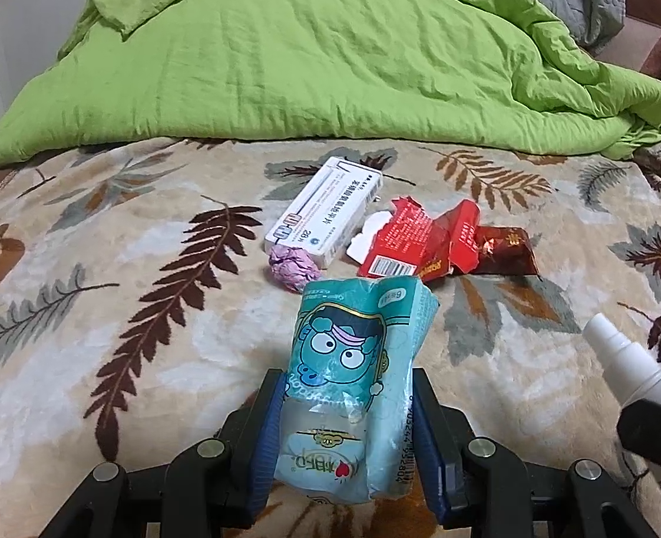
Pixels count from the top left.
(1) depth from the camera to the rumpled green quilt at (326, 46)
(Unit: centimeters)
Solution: Roughly 46.4cm.
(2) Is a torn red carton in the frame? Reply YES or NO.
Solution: YES
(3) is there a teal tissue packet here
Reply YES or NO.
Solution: YES
